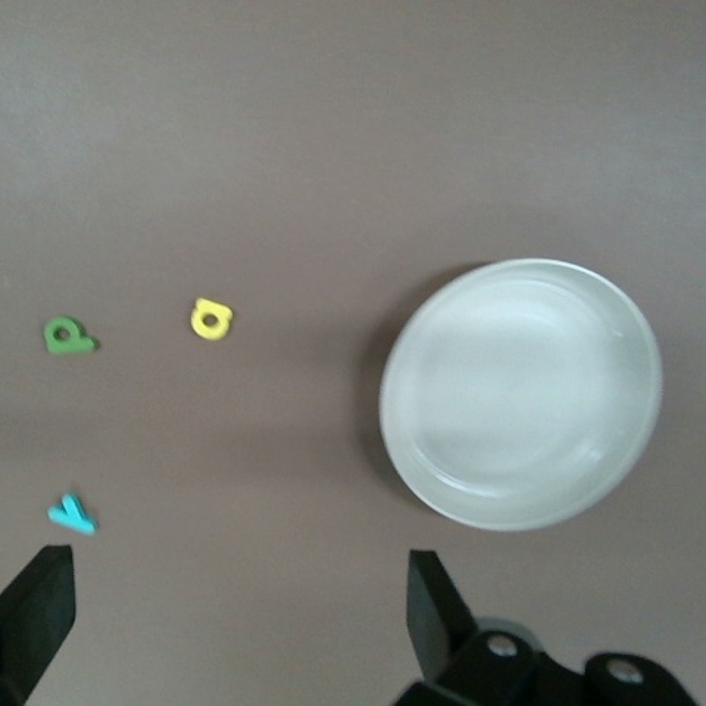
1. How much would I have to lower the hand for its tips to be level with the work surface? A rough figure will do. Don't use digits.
Ten inches.
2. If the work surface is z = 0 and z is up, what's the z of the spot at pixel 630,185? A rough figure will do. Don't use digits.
Zero inches.
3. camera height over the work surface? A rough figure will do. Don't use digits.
Sixteen inches.
